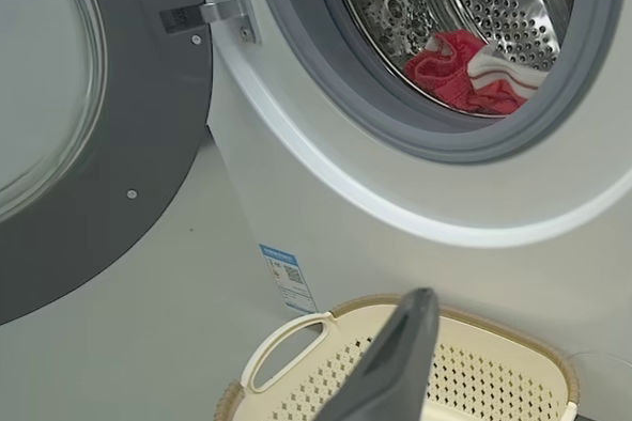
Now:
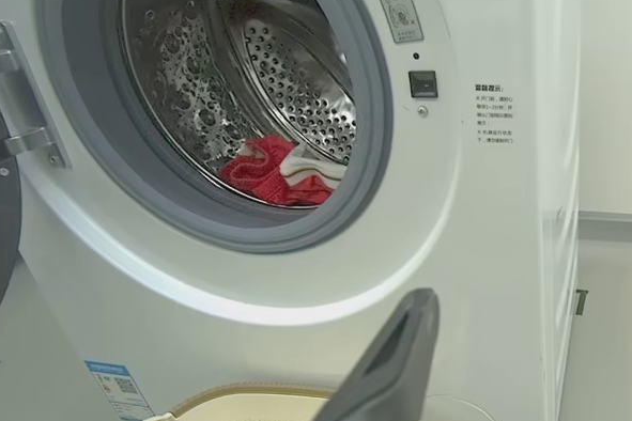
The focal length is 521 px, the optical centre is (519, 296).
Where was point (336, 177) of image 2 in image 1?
[529, 84]
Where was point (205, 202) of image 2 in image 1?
[387, 97]
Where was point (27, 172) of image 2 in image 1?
[219, 43]
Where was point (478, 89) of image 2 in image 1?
out of view
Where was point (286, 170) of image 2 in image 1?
[473, 70]
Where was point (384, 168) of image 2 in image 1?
[595, 74]
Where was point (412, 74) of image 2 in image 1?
out of view
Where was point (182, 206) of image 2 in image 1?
[364, 99]
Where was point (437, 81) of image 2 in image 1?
out of view
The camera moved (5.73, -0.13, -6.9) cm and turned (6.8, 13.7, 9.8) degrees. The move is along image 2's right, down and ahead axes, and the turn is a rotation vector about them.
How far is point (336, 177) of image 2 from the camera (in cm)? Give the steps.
Match in image 1: (529, 84)
Lens distortion: small
With the camera's turn undone = (529, 84) rotated by (-6.8, -13.7, -9.8) degrees = (374, 160)
Disparity in x = 374 - 336 = 38 px
Pixels from centre = 374 - 519 = -145 px
Depth = (focal length * move right - pixels from centre * move ahead) / disparity = (521 * 5.73 - (-145) * (-6.9)) / 38 = (2985.33 - 1000.5) / 38 = 1984.83 / 38 = 52.2 cm
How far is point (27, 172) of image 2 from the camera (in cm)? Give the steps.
Match in image 1: (219, 43)
Lens distortion: too large to triangulate
Depth by eye ~ 48.3 cm
